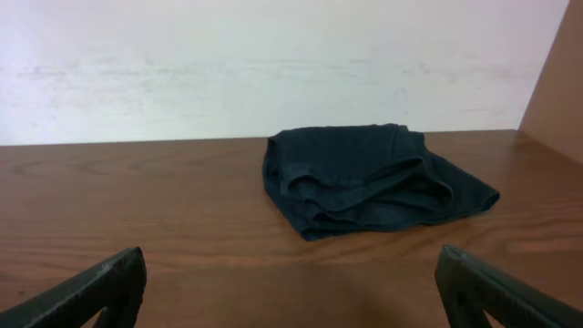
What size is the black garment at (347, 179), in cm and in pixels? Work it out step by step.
Real size ≈ 28.1 cm
Endpoints: (266, 189), (456, 167)
Size in the image = √((456 - 266)² + (189 - 167)²) = 191 px
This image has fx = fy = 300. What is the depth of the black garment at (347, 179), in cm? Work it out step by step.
Depth = focal length · real size / size in the image = 300 · 28.1 / 191 = 44.1 cm
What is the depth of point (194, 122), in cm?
60.1
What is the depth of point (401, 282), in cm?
30.2
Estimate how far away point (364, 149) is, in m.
0.469
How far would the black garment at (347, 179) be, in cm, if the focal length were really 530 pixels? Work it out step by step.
Depth = focal length · real size / size in the image = 530 · 28.1 / 191 = 78.0 cm
